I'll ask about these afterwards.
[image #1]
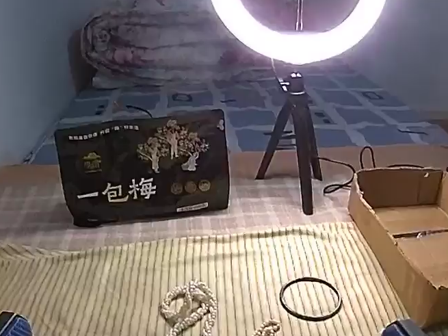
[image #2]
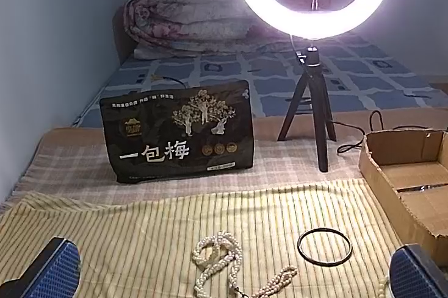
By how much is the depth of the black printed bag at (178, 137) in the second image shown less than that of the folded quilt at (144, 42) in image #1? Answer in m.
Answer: 0.650 m
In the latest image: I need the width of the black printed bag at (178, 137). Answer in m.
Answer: Roughly 0.144 m
